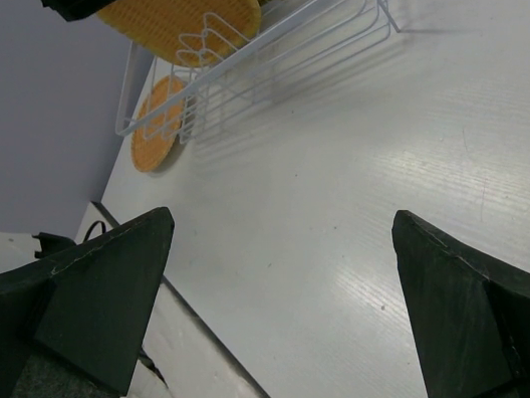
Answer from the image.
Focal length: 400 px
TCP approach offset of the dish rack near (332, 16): 34.9 centimetres
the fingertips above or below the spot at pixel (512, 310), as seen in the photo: above
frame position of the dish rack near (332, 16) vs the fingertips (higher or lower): higher
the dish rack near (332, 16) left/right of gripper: right
